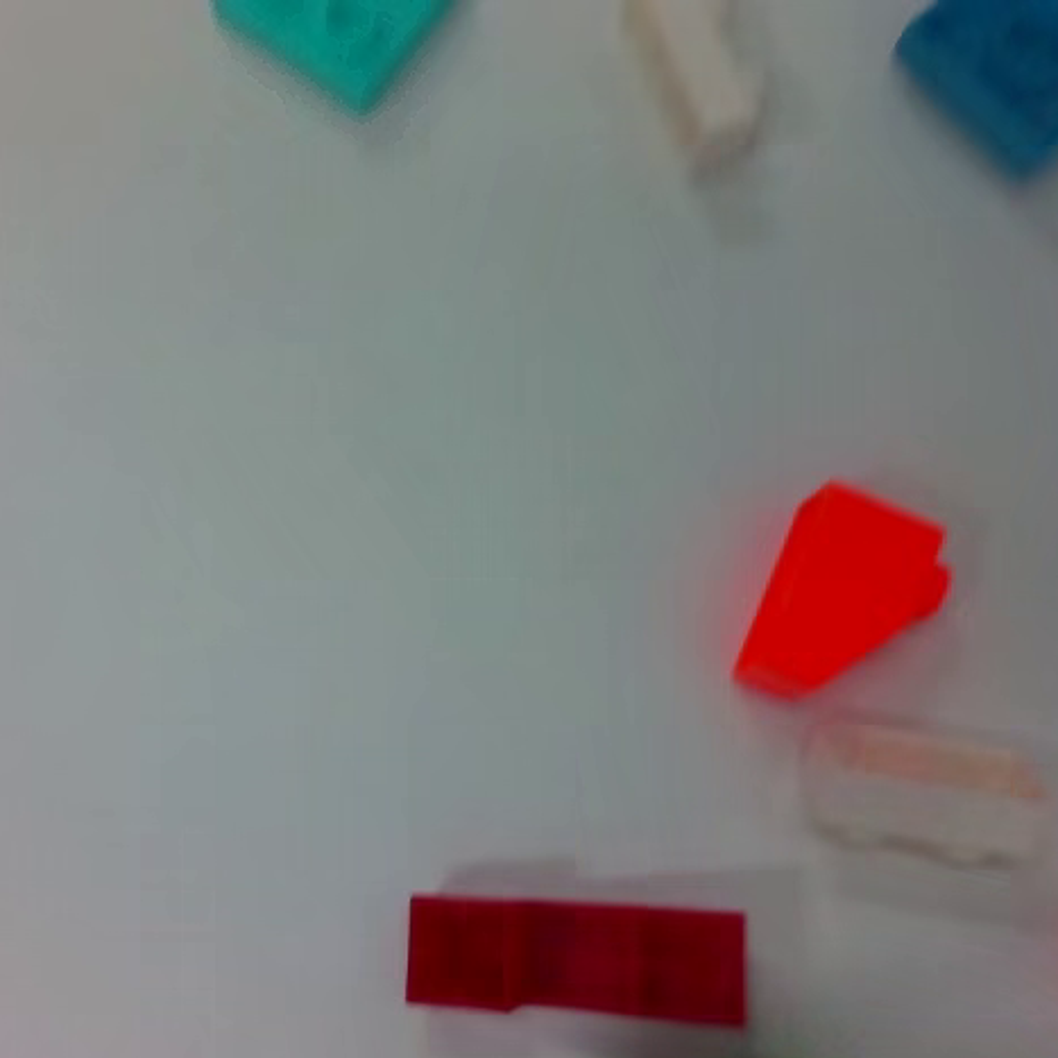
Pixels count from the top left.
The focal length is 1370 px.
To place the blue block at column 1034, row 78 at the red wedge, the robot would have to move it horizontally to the left in the image.
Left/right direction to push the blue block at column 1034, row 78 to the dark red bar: left.
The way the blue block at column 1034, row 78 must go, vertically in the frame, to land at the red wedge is down.
